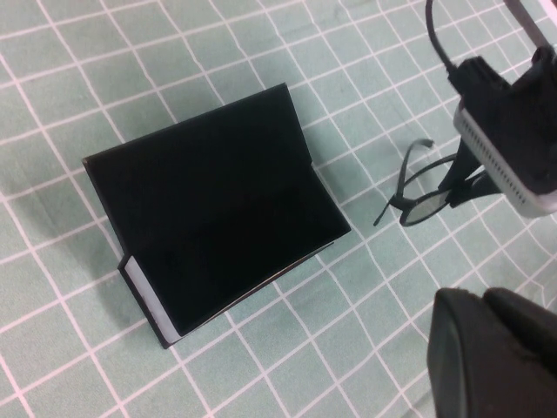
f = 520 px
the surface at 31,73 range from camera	40 cm
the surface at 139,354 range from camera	36 cm
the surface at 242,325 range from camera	40 cm
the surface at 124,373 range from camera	36 cm
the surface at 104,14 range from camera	44 cm
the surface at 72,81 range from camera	41 cm
